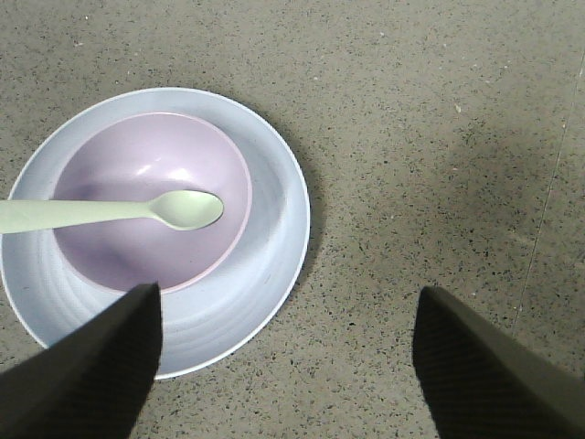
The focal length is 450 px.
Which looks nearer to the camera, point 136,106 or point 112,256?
point 112,256

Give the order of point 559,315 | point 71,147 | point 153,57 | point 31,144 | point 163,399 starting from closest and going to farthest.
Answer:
point 163,399
point 559,315
point 71,147
point 31,144
point 153,57

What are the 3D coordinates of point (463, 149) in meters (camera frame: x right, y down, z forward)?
(0.144, -0.046, 0.384)

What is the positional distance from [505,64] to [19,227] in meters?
0.412

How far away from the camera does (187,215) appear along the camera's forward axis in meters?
0.333

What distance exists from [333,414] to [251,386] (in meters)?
0.057

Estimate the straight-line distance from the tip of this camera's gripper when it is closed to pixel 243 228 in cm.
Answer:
17.6

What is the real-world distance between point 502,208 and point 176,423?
0.288 metres

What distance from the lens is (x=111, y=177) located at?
0.339 m

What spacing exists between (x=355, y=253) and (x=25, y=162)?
284mm

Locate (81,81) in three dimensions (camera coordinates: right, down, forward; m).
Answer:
(-0.192, -0.112, 0.417)

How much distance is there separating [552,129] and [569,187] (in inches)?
2.18

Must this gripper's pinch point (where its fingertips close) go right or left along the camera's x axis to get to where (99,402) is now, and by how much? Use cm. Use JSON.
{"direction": "left", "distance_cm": 3.5}

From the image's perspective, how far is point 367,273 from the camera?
34.1 centimetres

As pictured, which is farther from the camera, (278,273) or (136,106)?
(136,106)

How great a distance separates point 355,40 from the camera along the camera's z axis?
16.98 inches

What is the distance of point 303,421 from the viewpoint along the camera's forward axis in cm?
30.1

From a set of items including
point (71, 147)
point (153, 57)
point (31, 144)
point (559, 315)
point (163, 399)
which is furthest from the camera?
point (153, 57)

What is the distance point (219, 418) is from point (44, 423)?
263 mm

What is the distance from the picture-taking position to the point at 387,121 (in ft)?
1.298

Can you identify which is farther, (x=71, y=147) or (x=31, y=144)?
(x=31, y=144)

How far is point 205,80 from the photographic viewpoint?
413 mm

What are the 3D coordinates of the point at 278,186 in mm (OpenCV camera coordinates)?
(-11, -14, 348)

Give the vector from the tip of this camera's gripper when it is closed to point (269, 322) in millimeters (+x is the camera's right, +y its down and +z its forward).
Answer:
(-17, 55, 206)

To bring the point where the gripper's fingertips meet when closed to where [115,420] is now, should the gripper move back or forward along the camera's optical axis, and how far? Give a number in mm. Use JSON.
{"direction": "back", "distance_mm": 30}

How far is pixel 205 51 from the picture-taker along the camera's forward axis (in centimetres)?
42.7

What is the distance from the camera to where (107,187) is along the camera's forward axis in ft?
1.103
